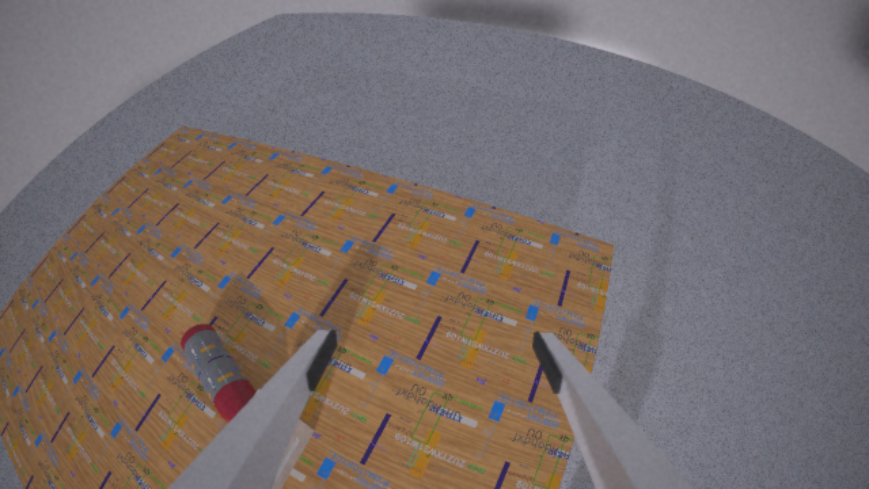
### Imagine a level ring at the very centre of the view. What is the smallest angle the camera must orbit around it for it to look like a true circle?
about 41 degrees

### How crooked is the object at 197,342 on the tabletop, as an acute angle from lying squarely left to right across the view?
about 42 degrees

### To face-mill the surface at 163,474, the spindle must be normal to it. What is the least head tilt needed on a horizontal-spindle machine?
about 90 degrees

